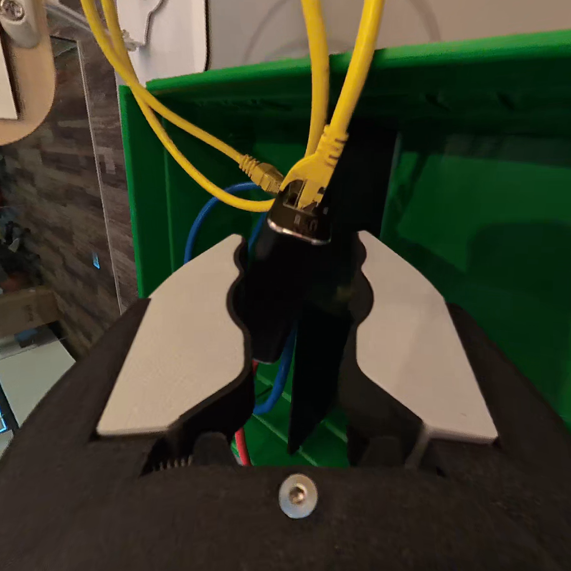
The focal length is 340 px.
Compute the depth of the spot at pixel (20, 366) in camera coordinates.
427.0 centimeters.
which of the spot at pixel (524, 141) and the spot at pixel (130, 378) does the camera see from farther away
The spot at pixel (524, 141).
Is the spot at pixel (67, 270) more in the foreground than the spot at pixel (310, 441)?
No.
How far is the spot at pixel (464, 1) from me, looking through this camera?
15.3 centimeters.
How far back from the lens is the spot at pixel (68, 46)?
224.3 centimeters.
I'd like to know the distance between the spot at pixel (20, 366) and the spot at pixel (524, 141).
535.1 centimeters.
